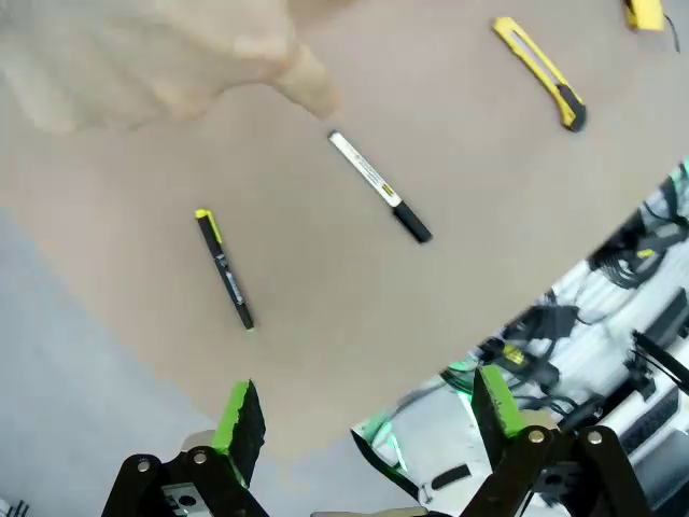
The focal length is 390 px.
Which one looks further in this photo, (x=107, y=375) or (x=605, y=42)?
(x=107, y=375)

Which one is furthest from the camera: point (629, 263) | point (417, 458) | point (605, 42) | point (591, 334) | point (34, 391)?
point (34, 391)

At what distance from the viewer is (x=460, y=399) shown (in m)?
0.613

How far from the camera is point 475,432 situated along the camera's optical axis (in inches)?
21.65

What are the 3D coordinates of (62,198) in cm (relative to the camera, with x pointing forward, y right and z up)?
(32.3, -29.8, 7.9)

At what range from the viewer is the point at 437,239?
39.4 cm

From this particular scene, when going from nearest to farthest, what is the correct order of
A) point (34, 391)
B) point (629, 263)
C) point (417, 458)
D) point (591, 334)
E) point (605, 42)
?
1. point (605, 42)
2. point (417, 458)
3. point (629, 263)
4. point (591, 334)
5. point (34, 391)

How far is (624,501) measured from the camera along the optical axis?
65 mm

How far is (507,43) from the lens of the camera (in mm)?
320

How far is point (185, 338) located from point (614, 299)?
0.757m

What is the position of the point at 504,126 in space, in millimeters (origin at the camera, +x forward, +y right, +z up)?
(354, 157, 150)

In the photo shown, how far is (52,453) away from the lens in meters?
1.605

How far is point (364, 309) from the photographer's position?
41.6 centimetres

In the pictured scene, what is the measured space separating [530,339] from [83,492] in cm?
261.3

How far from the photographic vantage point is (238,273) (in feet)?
1.254

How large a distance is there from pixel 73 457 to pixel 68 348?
2.679 ft

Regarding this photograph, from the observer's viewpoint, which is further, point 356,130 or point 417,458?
point 417,458

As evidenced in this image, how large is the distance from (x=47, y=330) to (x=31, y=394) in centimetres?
49.5

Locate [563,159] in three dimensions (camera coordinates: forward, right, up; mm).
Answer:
(374, 238, 127)

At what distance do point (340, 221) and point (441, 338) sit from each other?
18.7 centimetres

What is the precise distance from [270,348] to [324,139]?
23.0cm

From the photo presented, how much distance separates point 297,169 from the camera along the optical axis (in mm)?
349

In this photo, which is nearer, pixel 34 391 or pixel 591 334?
pixel 591 334
